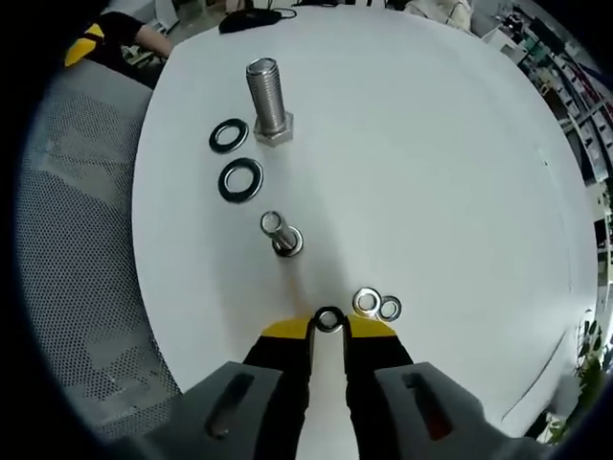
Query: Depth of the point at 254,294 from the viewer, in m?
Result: The point at 254,294 sits about 0.124 metres away.
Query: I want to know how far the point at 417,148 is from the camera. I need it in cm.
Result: I'd say 15.1 centimetres.
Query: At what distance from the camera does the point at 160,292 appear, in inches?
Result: Around 4.7 inches.
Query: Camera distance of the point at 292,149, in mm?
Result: Its depth is about 145 millimetres.
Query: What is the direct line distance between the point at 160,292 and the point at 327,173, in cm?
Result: It's about 16.4 centimetres.
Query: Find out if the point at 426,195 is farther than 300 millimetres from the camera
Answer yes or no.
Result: No
